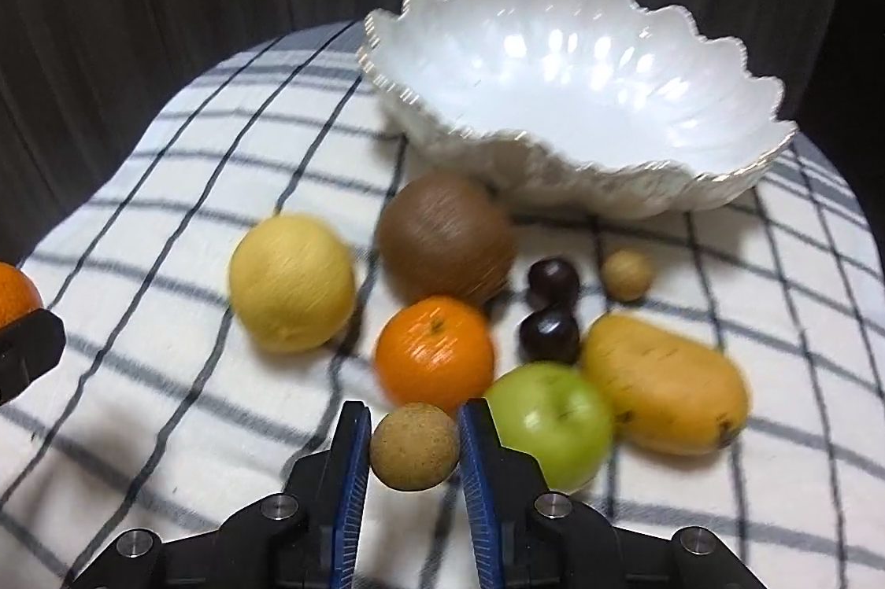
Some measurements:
Which direction should the lemon be nudged, left or right, to bring it sideways toward the brown kiwi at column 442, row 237 in the picture? Answer: right
If you cut the photo in half but wanted to keep the lemon, which half would you keep, right or left? Answer: left
If the screen darkens row by row starting at the top, which of the green apple or the brown kiwi goes dark first? Answer: the brown kiwi
